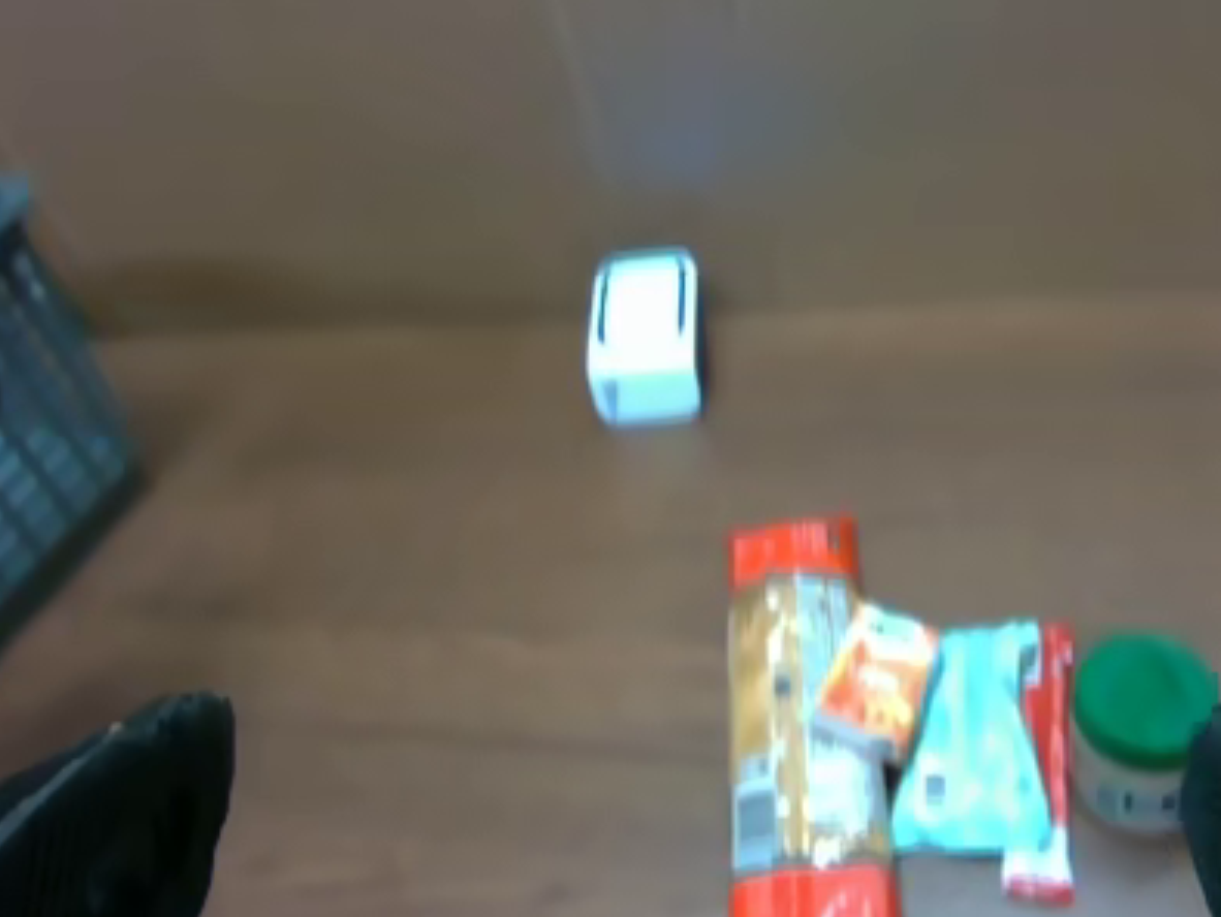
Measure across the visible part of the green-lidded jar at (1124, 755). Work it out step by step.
Actual size ≈ 9.8 cm
Edges: (1104, 820), (1163, 637)
Size in the image = √((1163 − 1104)² + (820 − 637)²) = 192 px
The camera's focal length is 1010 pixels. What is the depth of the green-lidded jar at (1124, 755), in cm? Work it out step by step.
Depth = focal length × actual size ÷ size in the image = 1010 × 9.8 ÷ 192 = 51.6 cm
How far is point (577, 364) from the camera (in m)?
0.933
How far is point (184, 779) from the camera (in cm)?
8.8
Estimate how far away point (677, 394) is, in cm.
82.2
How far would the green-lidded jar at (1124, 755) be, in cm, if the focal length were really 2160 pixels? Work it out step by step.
Depth = focal length × actual size ÷ size in the image = 2160 × 9.8 ÷ 192 = 110.2 cm
